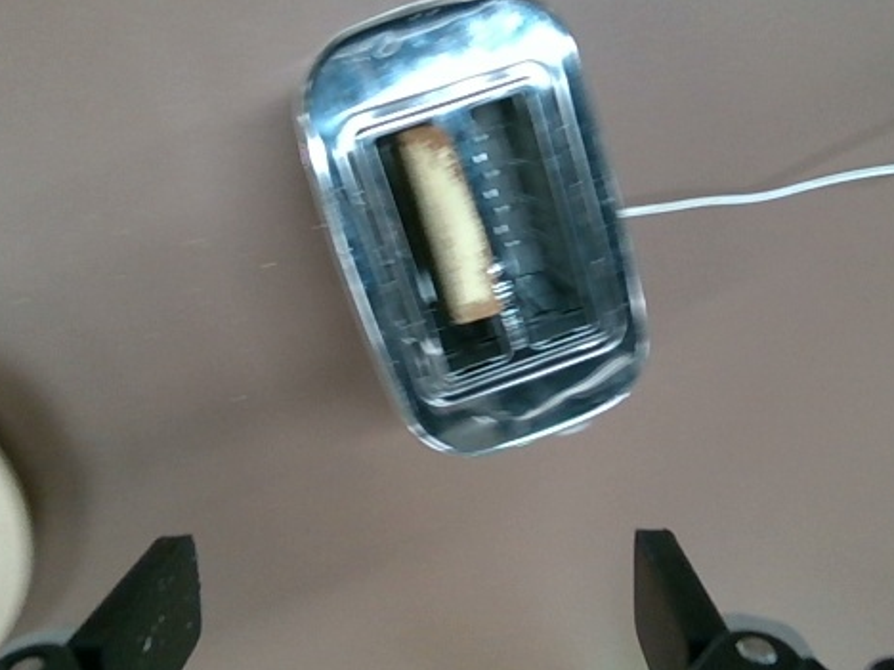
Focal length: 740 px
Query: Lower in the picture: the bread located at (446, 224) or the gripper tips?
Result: the gripper tips
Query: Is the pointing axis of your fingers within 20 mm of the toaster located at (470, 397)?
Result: nope
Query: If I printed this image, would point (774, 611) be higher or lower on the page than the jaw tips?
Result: lower
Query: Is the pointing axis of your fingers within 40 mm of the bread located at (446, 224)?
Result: nope
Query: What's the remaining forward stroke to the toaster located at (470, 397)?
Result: approx. 25.3 cm
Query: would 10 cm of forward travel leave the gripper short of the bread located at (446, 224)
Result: yep
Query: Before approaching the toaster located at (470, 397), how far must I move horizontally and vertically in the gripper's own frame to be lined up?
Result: 1.6 cm right, 3.9 cm down
